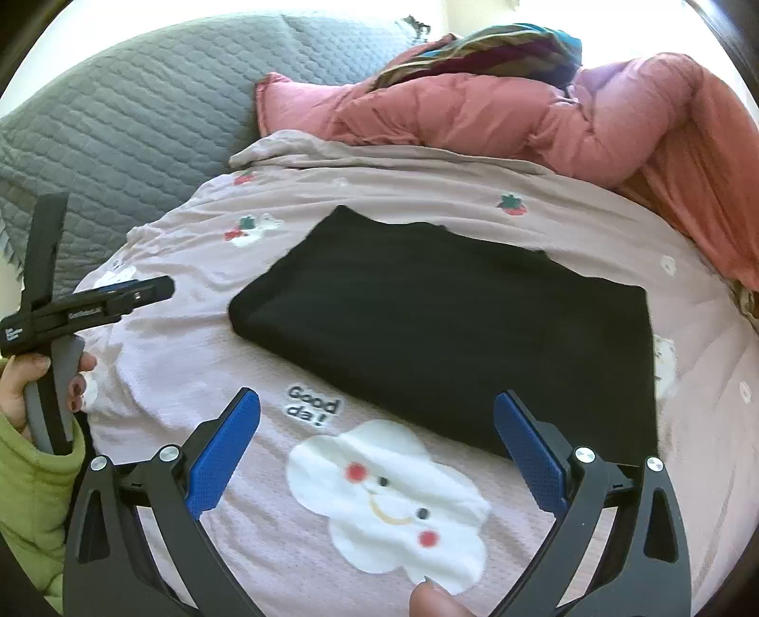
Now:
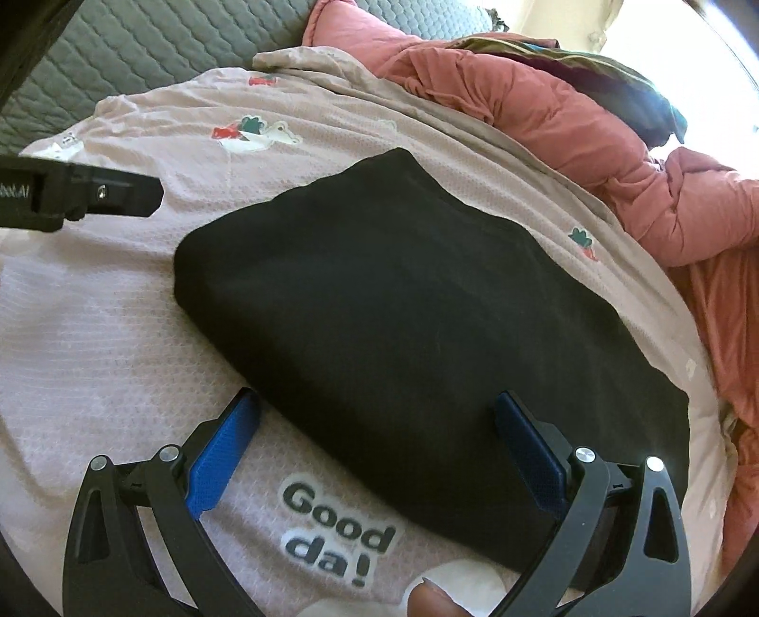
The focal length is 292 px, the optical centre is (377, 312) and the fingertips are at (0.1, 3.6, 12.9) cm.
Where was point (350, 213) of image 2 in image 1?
[310, 263]
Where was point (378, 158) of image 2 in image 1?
[326, 219]
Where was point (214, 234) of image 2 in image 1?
[243, 297]
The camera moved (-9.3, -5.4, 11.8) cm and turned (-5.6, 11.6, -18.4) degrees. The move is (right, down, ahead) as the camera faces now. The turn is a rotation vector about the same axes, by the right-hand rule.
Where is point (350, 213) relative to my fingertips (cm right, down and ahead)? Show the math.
Same point in image 1: (310, 263)
Lens distortion: small
With the camera's turn undone = (310, 263) rotated by (5.6, -11.6, 18.4) degrees = (268, 199)
Disparity in x = 268 - 350 = -82 px
Pixels from centre = 268 - 377 = -109 px
Depth = (focal length × move right - pixels from centre × move ahead) / disparity = (292 × (-9.3) - (-109) × 11.8) / (-82) = (-2715.6 - (-1286.2)) / (-82) = -1429.4 / (-82) = 17.4 cm
Right of the camera ≈ -1.7 cm
Down from the camera ≈ -6.2 cm
Offset = (right, down, depth) - fingertips = (-1.7, -6.2, 17.4) - (0.1, 3.6, 12.9) = (-1.8, -9.8, 4.5) cm
Is that point where the fingertips would close? no
